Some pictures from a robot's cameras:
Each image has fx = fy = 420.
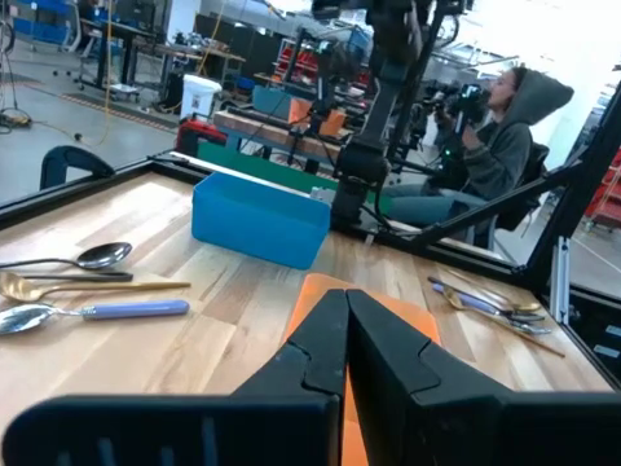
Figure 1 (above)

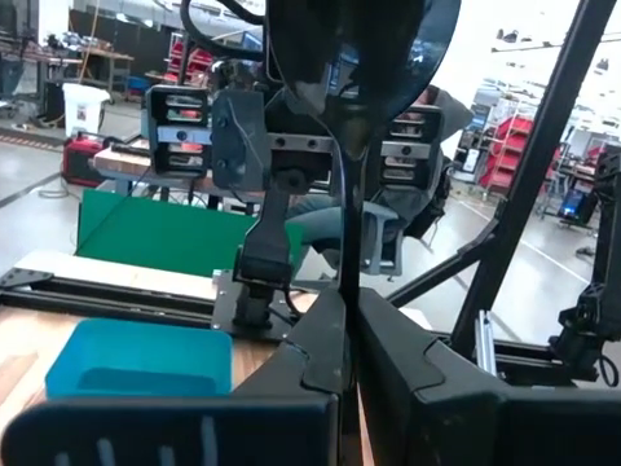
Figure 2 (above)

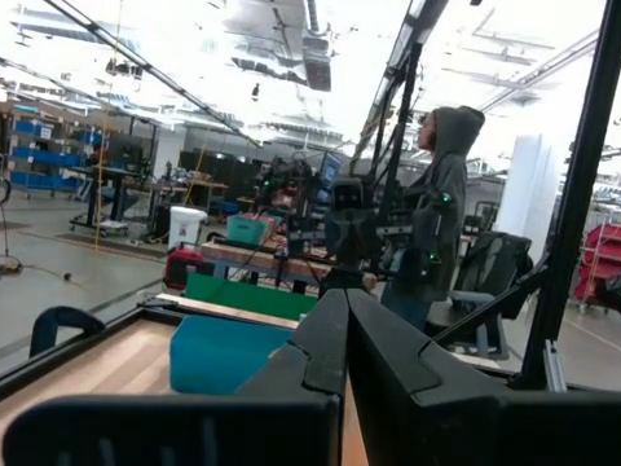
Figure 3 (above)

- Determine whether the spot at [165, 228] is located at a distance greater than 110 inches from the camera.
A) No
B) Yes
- B)
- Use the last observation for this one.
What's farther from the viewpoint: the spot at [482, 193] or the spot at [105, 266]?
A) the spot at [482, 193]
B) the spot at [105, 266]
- A)
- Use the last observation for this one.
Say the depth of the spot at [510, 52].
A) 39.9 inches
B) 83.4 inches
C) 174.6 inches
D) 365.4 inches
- C)
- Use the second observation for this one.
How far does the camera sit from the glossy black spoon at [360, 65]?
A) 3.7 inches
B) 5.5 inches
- A)
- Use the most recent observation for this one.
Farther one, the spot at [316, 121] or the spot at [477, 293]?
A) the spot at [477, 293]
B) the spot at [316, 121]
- B)
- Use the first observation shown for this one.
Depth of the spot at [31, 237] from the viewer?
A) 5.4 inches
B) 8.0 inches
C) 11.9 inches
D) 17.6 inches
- D)
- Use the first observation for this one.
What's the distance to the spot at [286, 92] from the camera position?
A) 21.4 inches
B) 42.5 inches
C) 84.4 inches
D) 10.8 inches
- C)
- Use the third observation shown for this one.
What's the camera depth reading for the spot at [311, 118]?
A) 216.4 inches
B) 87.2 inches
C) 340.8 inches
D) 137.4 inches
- A)
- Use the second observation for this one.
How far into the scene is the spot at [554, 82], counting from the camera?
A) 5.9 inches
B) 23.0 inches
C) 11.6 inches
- B)
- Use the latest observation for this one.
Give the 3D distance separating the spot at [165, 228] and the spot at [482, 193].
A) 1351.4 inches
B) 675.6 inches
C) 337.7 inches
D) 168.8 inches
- D)
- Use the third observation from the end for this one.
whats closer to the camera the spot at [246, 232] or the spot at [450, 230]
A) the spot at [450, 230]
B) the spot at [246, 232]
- B)
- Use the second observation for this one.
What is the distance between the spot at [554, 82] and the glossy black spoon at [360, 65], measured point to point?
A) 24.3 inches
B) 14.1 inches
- A)
